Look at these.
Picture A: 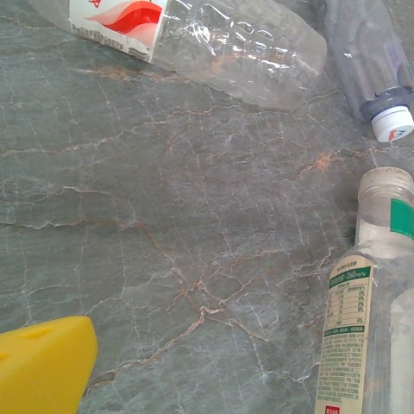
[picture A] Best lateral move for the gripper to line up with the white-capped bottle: right.
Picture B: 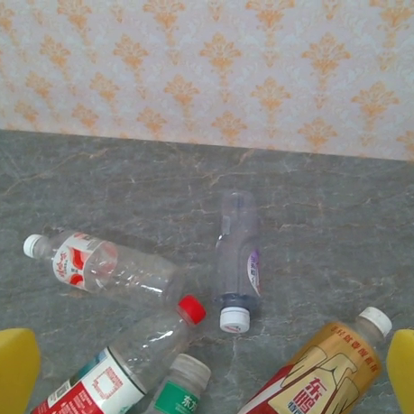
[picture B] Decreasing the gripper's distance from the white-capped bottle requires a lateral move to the left.
